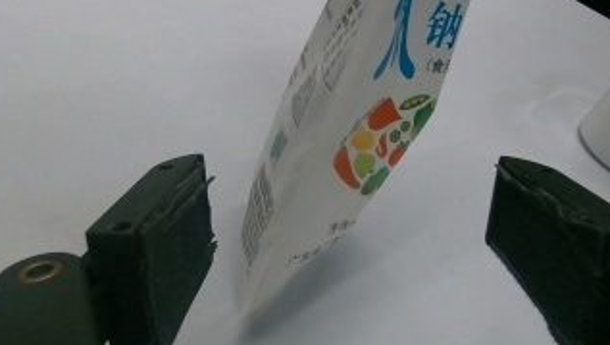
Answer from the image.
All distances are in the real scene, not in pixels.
Tell me how far it is between the spot at pixel column 322, row 91 and the spot at pixel column 383, row 207. About 11.1 centimetres.
Does the spot at pixel column 331, row 209 lie beyond 30 centimetres of the camera? Answer yes or no. No.
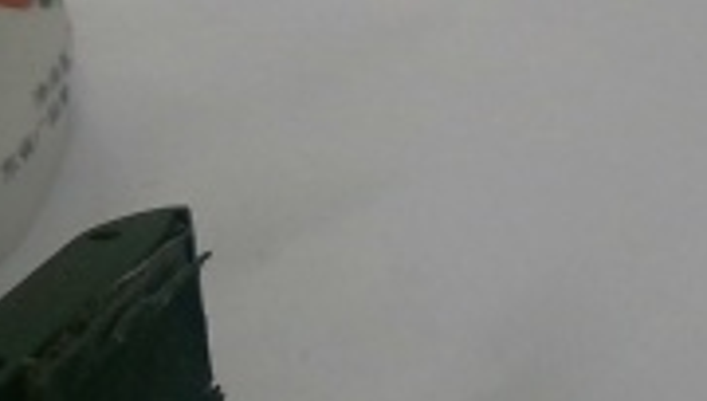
Tell me how far it is between the spot at pixel column 1, row 178 and the spot at pixel column 434, row 399. About 9.8 centimetres.
Does the spot at pixel column 276, row 261 lie beyond 50 centimetres of the camera? Answer yes or no. No.
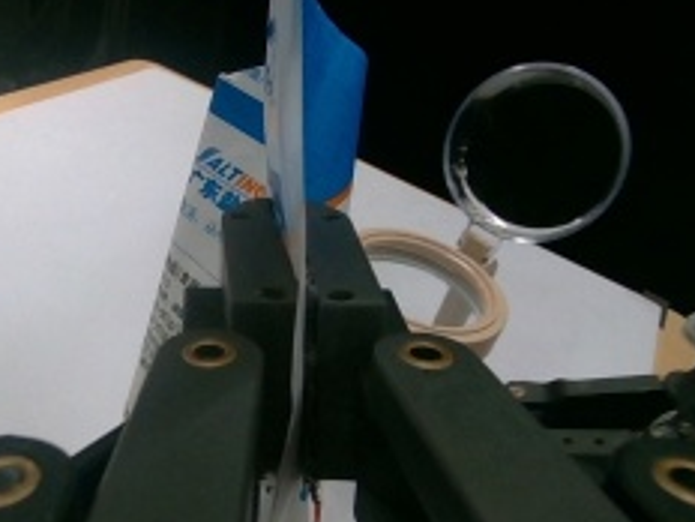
Tell me how far it is between the spot at pixel column 127, row 25 and the spot at pixel column 259, row 367. About 167.0 centimetres.
Does the spot at pixel column 232, row 415 lie beyond 3 centimetres of the camera? Answer yes or no. Yes.
